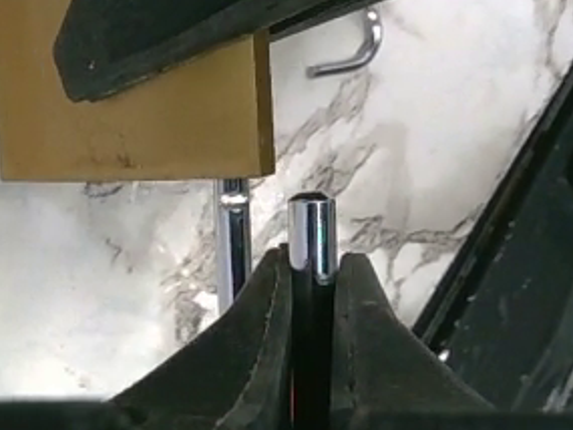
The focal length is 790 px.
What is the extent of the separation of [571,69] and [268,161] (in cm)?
22.3

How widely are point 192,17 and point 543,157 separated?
0.220 metres

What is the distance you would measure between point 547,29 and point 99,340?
228 mm

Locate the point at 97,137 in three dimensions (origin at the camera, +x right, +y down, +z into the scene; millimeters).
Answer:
(-41, -17, 175)

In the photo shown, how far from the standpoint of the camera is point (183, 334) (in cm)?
26.7

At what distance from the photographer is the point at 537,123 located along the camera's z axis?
333mm

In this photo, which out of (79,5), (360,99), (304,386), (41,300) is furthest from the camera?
(360,99)

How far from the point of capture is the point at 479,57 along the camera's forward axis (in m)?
0.322

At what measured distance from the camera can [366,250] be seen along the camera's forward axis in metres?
0.296

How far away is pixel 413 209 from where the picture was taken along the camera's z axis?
30.5 cm

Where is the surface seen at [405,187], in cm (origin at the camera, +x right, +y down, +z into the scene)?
(4.7, -1.1, 30.4)

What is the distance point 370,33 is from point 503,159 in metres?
0.079

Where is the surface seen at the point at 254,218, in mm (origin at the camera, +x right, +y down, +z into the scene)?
(-11, 1, 279)

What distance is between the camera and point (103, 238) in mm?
258

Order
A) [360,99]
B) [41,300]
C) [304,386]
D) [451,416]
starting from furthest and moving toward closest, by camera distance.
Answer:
[360,99], [41,300], [304,386], [451,416]

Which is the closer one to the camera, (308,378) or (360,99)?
(308,378)

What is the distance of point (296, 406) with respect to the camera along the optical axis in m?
0.120

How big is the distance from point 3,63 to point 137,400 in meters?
0.121

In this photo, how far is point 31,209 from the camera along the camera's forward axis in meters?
0.250

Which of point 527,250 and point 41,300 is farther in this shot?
point 527,250

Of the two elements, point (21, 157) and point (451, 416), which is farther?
point (21, 157)

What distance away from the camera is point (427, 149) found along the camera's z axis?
0.309m

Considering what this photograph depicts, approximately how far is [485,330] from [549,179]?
72 millimetres
